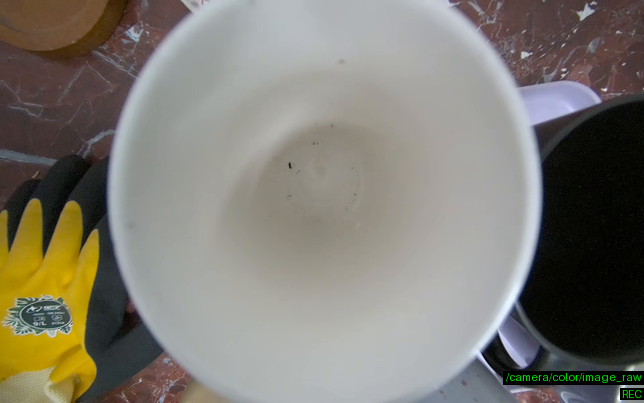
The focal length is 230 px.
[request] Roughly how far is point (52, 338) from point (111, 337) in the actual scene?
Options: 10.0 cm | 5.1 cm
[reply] 5.1 cm
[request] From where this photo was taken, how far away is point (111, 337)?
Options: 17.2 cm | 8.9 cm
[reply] 17.2 cm
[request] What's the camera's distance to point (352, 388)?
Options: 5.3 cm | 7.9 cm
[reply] 5.3 cm
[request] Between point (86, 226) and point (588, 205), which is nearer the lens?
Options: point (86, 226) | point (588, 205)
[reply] point (588, 205)
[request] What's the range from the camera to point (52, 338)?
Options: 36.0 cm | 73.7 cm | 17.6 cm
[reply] 17.6 cm
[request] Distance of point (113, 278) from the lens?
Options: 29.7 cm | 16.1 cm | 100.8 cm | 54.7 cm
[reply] 16.1 cm
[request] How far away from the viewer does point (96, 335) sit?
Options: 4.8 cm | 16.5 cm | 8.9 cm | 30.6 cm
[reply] 16.5 cm
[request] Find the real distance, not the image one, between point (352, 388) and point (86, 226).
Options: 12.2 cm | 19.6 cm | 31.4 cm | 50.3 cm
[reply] 19.6 cm
